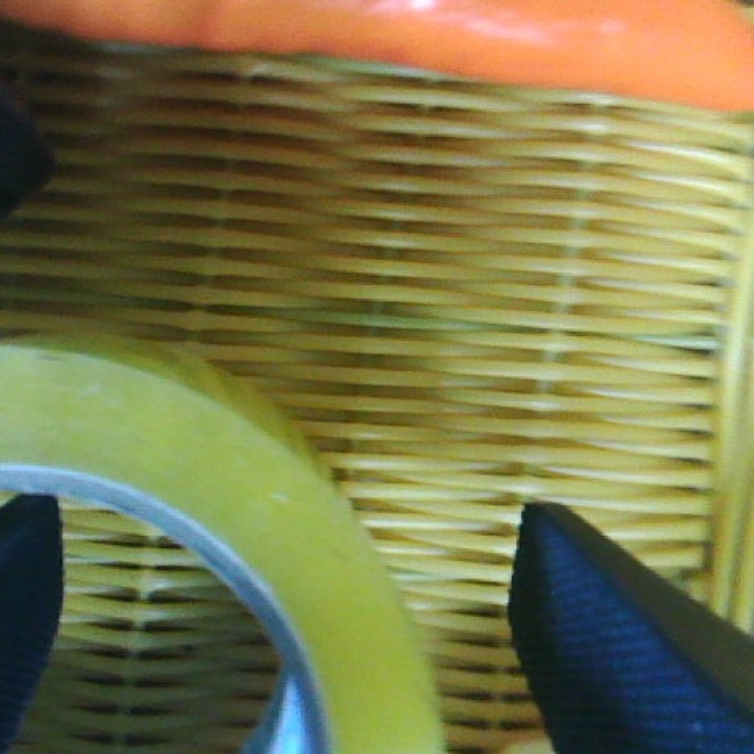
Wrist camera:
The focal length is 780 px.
Input: Swinging the camera to the left, is the tape at [125, 426] lost from view earlier or later than the middle of the current shot?
1: earlier
2: later
Output: 2
Input: Looking at this photo directly, which side of the picture is the tape at [125, 426] on, left or right?
1: right
2: left
Output: 2
